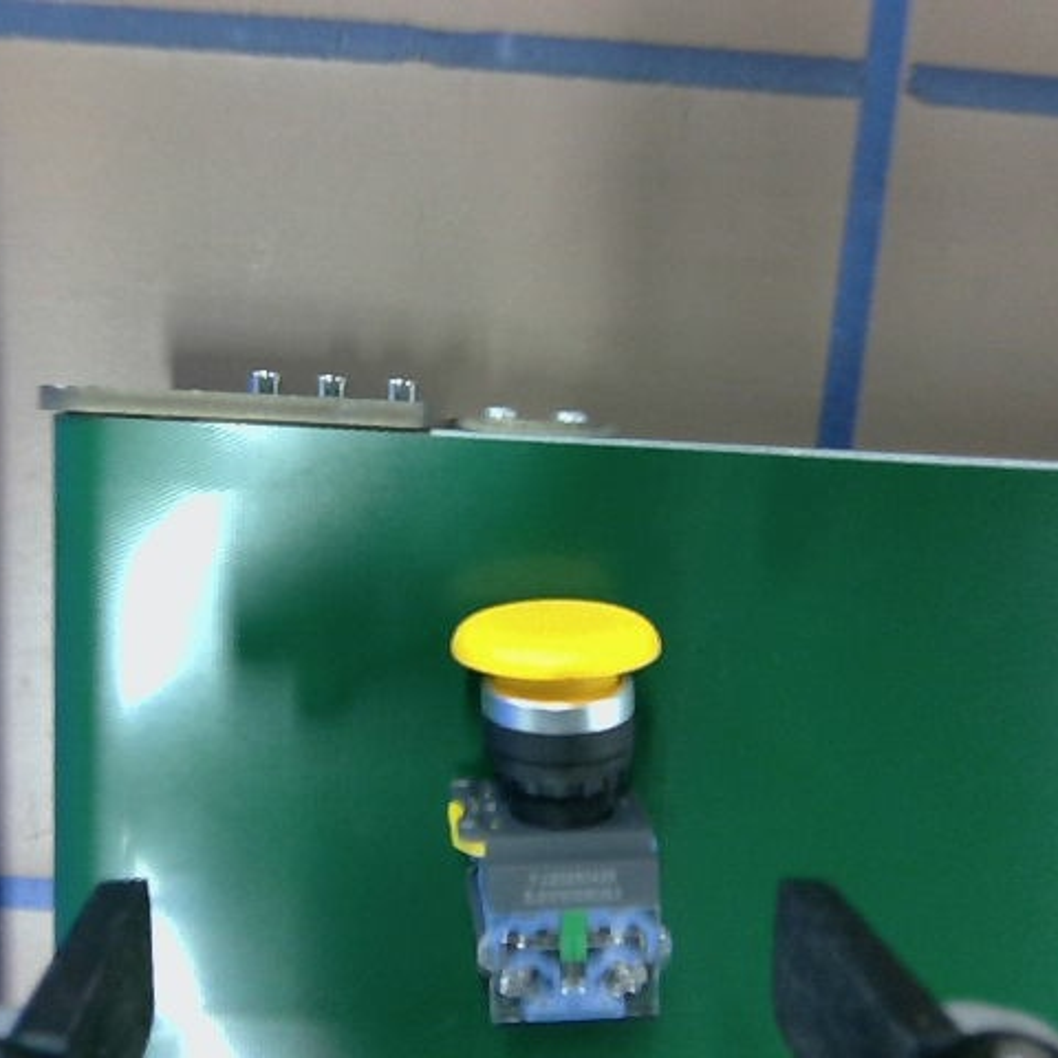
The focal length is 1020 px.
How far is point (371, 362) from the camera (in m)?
0.277
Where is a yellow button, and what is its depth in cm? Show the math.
Pixel: (536, 640)
Endpoints: (450, 644), (660, 644)
Size in pixels = 660 - 450 = 210 px
Real size ≈ 4.3 cm
Distance = focal length × real size / size in pixels = 1020 × 4.3 / 210 = 20.9 cm
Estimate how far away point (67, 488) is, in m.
0.212
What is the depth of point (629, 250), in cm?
27.3
